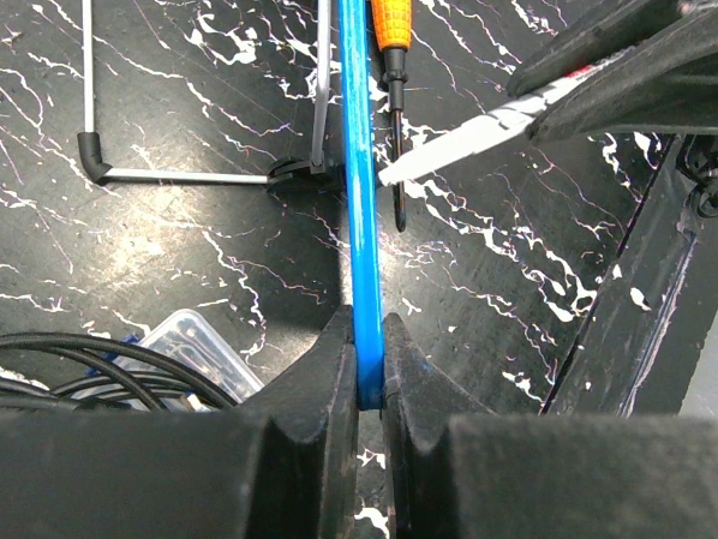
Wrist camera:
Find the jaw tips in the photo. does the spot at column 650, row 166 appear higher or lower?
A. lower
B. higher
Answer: B
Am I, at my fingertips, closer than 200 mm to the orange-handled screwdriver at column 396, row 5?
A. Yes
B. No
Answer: B
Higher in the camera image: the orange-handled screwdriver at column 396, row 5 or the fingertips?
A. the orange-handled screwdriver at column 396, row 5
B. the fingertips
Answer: A
